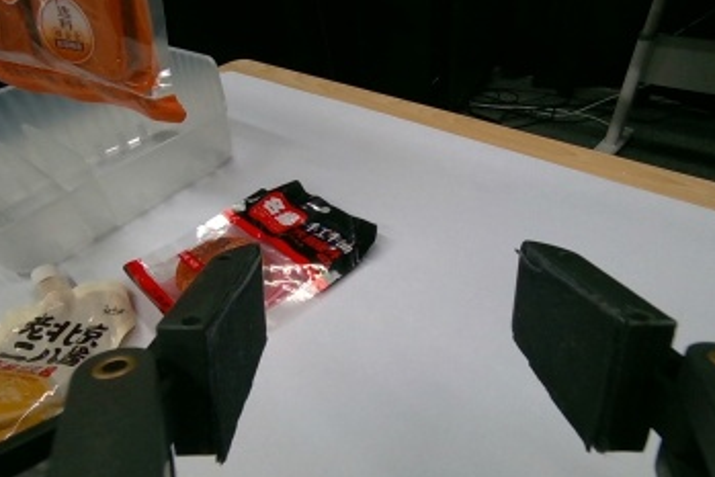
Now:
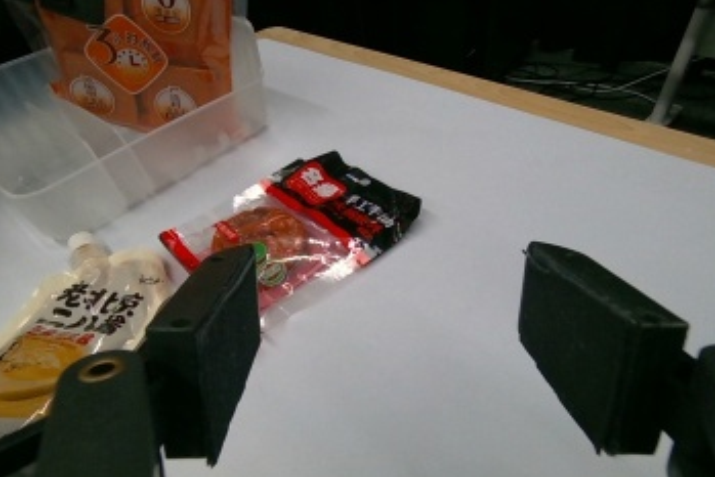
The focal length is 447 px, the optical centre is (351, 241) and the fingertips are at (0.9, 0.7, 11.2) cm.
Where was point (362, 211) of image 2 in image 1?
[322, 237]
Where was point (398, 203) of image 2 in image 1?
[356, 230]
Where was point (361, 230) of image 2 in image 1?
[321, 256]
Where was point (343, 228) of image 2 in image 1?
[303, 255]
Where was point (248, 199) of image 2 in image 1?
[212, 229]
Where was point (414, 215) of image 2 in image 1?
[371, 241]
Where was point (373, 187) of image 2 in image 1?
[333, 214]
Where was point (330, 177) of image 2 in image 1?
[292, 205]
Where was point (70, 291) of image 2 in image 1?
[33, 324]
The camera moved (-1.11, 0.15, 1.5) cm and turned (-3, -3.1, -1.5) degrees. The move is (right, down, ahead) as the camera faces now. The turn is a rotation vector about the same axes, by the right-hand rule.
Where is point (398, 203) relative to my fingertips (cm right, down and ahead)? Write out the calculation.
Same point in image 1: (356, 230)
Lens distortion: small
With the camera's turn undone = (356, 230) rotated by (3, 3.1, 1.5) degrees = (381, 207)
Disparity in x = 381 - 398 = -17 px
Pixels from centre = 381 - 351 = 30 px
Depth = (focal length × move right - pixels from centre × move ahead) / disparity = (447 × (-1.11) - 30 × 1.5) / (-17) = (-496.17 - 45) / (-17) = -541.17 / (-17) = 31.8 cm
Right of the camera = (x - centre x) × depth / focal length = (398 - 351) × 31.8 / 447 = 3.3 cm
Down from the camera = (y - centre y) × depth / focal length = (203 - 241) × 31.8 / 447 = -2.7 cm
Offset = (right, down, depth) - fingertips = (3.3, -2.7, 31.8) - (0.9, 0.7, 11.2) = (2.4, -3.4, 20.6) cm
Between the fingers? no
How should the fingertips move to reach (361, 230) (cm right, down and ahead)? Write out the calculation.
Same point in image 1: (321, 256)
Lens distortion: small
With the camera's turn undone = (321, 256) rotated by (3, 3.1, 1.5) degrees = (345, 232)
Disparity in x = 345 - 361 = -16 px
Pixels from centre = 345 - 351 = -6 px
Depth = (focal length × move right - pixels from centre × move ahead) / disparity = (447 × (-1.11) - (-6) × 1.5) / (-16) = (-496.17 - (-9)) / (-16) = -487.17 / (-16) = 30.4 cm
Right of the camera = (x - centre x) × depth / focal length = (361 - 351) × 30.4 / 447 = 0.7 cm
Down from the camera = (y - centre y) × depth / focal length = (230 - 241) × 30.4 / 447 = -0.7 cm
Offset = (right, down, depth) - fingertips = (0.7, -0.7, 30.4) - (0.9, 0.7, 11.2) = (-0.2, -1.4, 19.2) cm
Between the fingers? no
